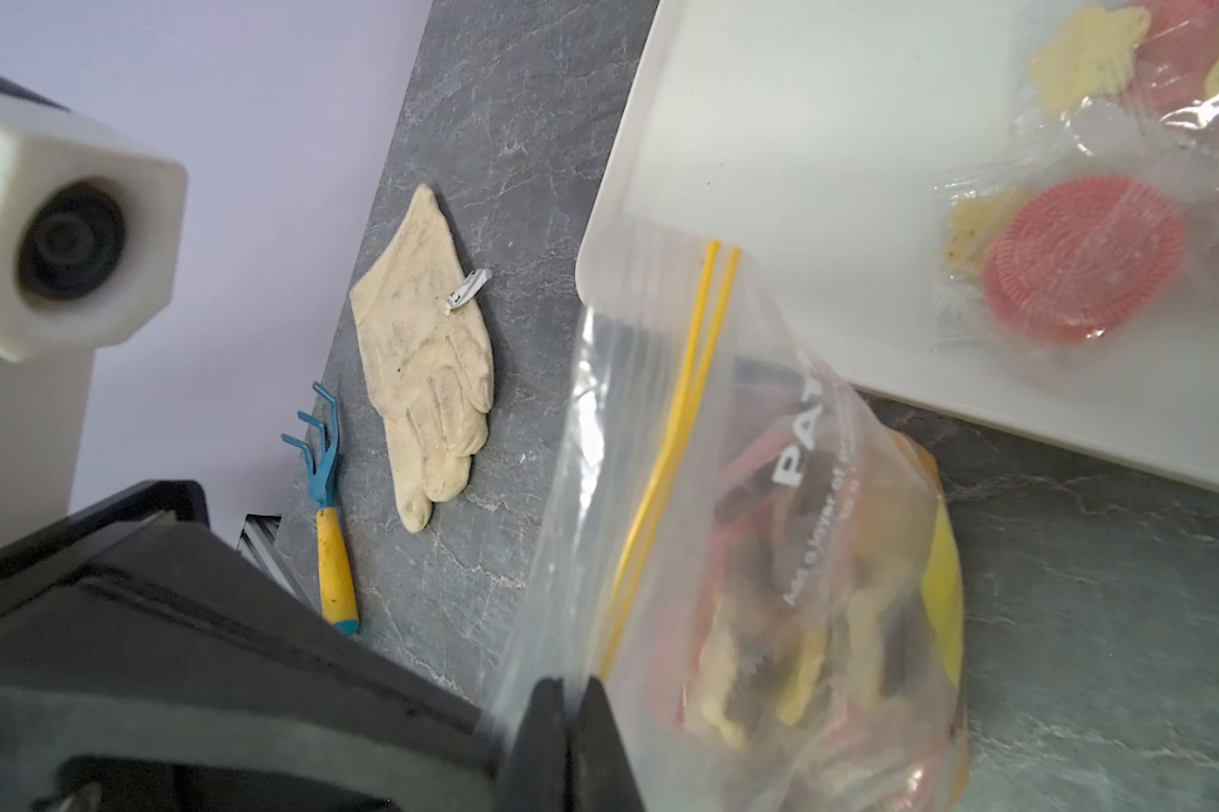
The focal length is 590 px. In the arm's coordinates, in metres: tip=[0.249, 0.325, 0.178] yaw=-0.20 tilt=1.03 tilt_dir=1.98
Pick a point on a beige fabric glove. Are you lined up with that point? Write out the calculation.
Beige fabric glove: pixel (425, 351)
Going straight down, the gripper lands at: (887, 652)
Error right in the picture ~ -0.287 m
Error up in the picture ~ 0.178 m
Picture right, in the arm's axes = (cos(yaw), sin(yaw)) = (cos(-0.20), sin(-0.20)) = (0.980, -0.199)
Picture up, in the arm's axes = (-sin(yaw), cos(yaw)) = (0.199, 0.980)
Move = error right * picture right + error up * picture up = -0.287 * (0.980, -0.199) + 0.178 * (0.199, 0.980) = (-0.246, 0.232) m
New position = tip + move = (0.249, 0.325) + (-0.246, 0.232) = (0.003, 0.557) m
Length of the move = sqrt((-0.246)**2 + 0.232**2) = 0.338 m
Lined up (within 0.02 m)? 0.338 >= 0.02, so no
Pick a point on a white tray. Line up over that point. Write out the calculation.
White tray: pixel (821, 89)
Going straight down, the gripper lands at: (887, 652)
Error right in the picture ~ 0.008 m, after correcting for the viewing angle (in raw pixels, the point is left of the landing spot)
Error up in the picture ~ 0.221 m
Picture right, in the arm's axes = (cos(yaw), sin(yaw)) = (cos(-0.20), sin(-0.20)) = (0.980, -0.199)
Picture up, in the arm's axes = (-sin(yaw), cos(yaw)) = (0.199, 0.980)
Move = error right * picture right + error up * picture up = 0.008 * (0.980, -0.199) + 0.221 * (0.199, 0.980) = (0.052, 0.215) m
New position = tip + move = (0.249, 0.325) + (0.052, 0.215) = (0.301, 0.540) m
Length of the move = sqrt(0.052**2 + 0.215**2) = 0.221 m
Lined up already (within 0.02 m)? 0.221 >= 0.02, so no
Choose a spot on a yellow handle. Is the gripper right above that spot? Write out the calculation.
Yellow handle: pixel (332, 547)
Going straight down, the gripper lands at: (887, 652)
Error right in the picture ~ -0.395 m
Error up in the picture ~ 0.047 m
Picture right, in the arm's axes = (cos(yaw), sin(yaw)) = (cos(-0.20), sin(-0.20)) = (0.980, -0.199)
Picture up, in the arm's axes = (-sin(yaw), cos(yaw)) = (0.199, 0.980)
Move = error right * picture right + error up * picture up = -0.395 * (0.980, -0.199) + 0.047 * (0.199, 0.980) = (-0.378, 0.125) m
New position = tip + move = (0.249, 0.325) + (-0.378, 0.125) = (-0.129, 0.450) m
Length of the move = sqrt((-0.378)**2 + 0.125**2) = 0.398 m
Lined up (within 0.02 m)? 0.398 >= 0.02, so no
